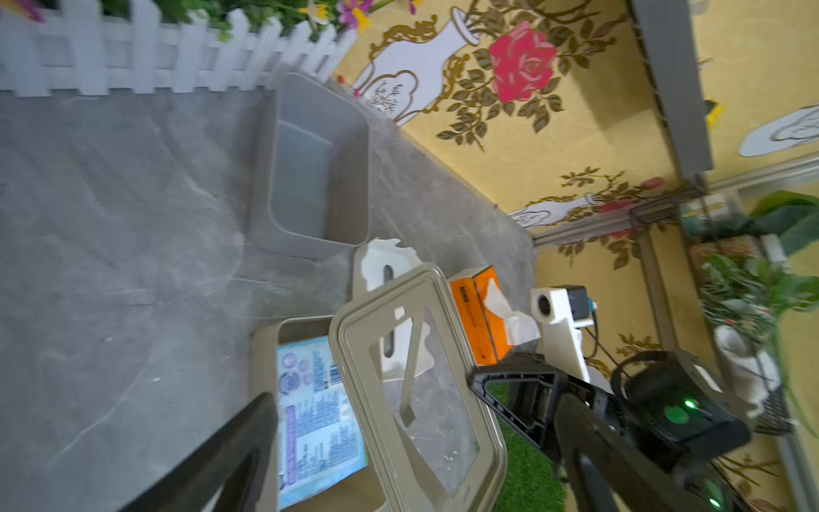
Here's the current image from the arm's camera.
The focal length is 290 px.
What lateral offset do the fingertips have to make up to be aligned with the orange tissue carton at (476, 319)? (Unit: centimeters) 11.5 right
Determine how far the end effector tips are from the pack at (315, 413). (Unit: centimeters) 24.9
Give the depth of the orange tissue carton at (476, 319) relative to the camera. (Unit: centimeters) 50.6
